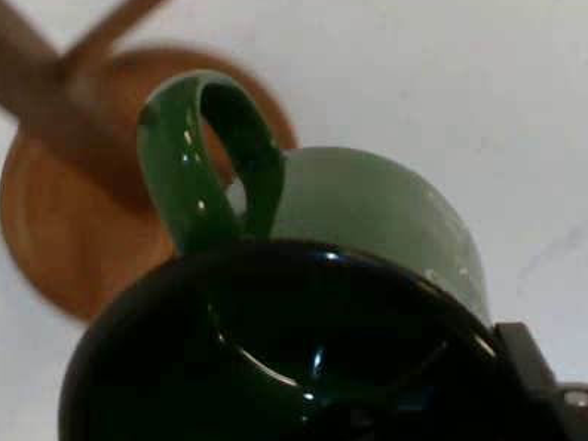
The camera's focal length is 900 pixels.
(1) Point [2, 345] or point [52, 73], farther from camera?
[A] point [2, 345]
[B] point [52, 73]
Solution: A
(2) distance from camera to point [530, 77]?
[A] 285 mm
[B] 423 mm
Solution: B
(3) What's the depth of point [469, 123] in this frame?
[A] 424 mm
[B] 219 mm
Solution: A
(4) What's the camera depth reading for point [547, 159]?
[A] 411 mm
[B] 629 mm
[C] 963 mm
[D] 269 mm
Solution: A
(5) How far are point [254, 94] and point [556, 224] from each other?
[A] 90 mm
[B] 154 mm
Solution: B
